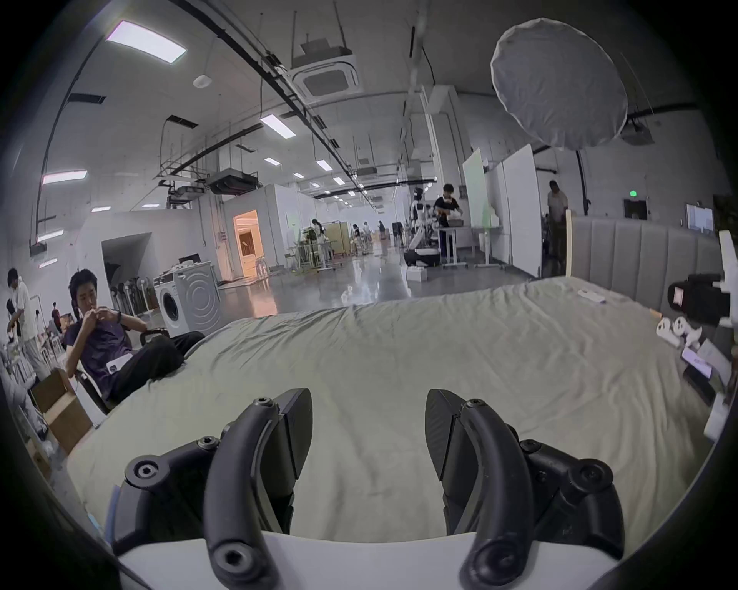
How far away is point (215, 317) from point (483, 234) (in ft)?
16.274

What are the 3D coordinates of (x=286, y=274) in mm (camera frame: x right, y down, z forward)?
(-2363, -626, 5929)

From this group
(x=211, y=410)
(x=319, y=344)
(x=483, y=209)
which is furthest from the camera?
(x=483, y=209)

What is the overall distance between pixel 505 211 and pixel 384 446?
3923 mm

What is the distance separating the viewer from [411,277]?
10.859 ft

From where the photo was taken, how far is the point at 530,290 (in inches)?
33.69

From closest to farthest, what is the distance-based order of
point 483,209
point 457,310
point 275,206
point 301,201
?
point 457,310
point 483,209
point 275,206
point 301,201

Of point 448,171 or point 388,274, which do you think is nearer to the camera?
point 388,274

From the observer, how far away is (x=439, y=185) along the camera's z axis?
5.385 meters

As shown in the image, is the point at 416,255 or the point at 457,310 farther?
the point at 416,255

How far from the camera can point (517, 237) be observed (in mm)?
2780

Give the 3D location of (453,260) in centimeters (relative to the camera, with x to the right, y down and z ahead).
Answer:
(167.0, -70.5, 411.4)

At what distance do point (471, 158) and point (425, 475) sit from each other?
15.584 feet

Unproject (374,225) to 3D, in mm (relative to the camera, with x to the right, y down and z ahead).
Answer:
(183, -2432, 7306)

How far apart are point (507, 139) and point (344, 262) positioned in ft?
21.980

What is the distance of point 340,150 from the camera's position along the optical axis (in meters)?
6.748

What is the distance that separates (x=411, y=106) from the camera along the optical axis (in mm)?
4614

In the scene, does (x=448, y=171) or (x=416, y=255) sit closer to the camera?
(x=416, y=255)

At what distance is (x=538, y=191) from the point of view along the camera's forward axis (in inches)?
76.59

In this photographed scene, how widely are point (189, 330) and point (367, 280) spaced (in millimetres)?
2857

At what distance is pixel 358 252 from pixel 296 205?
293.3 centimetres

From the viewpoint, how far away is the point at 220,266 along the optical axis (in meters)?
6.054

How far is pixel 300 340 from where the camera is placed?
0.725 meters
